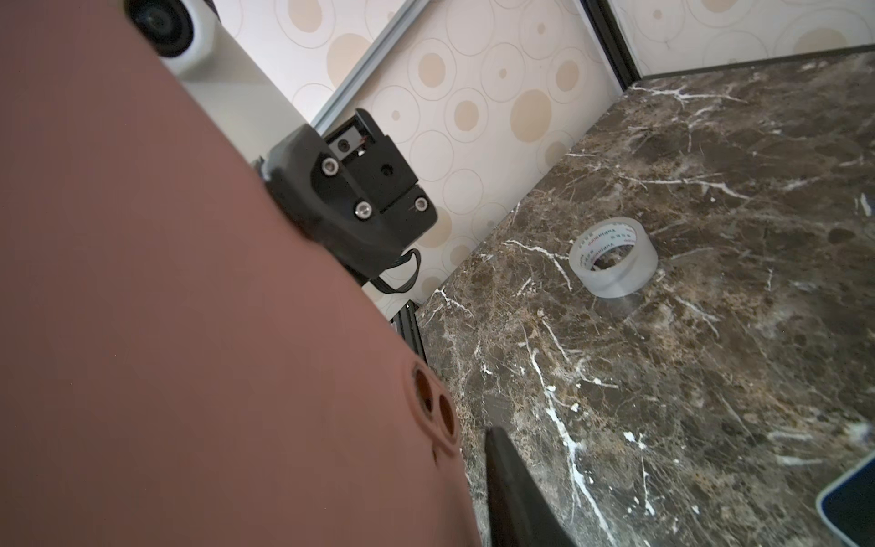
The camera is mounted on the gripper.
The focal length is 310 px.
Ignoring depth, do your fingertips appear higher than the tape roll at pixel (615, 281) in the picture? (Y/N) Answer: N
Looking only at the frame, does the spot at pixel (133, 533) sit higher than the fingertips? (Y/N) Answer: N
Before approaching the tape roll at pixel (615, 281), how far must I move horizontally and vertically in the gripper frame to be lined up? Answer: right 22.7cm / down 9.8cm
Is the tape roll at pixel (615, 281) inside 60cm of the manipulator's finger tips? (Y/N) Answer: Y
